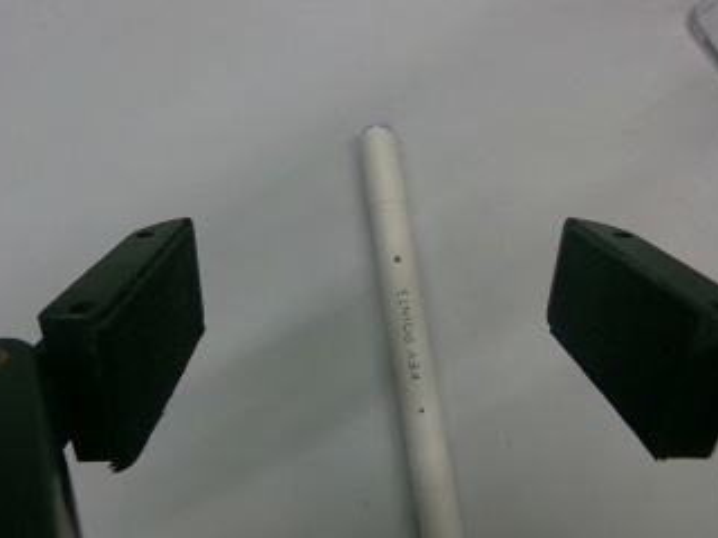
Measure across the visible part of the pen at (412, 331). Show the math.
Real span ~ 1.2 cm
Edges: (389, 336), (427, 329)
Span in pixels = sqrt((427 - 389)**2 + (336 - 329)**2) = 39 px
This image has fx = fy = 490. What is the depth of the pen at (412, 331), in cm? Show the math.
Distance from the camera = focal length * real span / span in pixels = 490 * 1.2 / 39 = 15.1 cm
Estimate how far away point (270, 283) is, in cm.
17.2
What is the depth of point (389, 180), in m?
0.164
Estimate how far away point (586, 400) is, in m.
0.160
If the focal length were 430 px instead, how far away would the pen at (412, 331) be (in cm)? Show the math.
Distance from the camera = focal length * real span / span in pixels = 430 * 1.2 / 39 = 13.2 cm
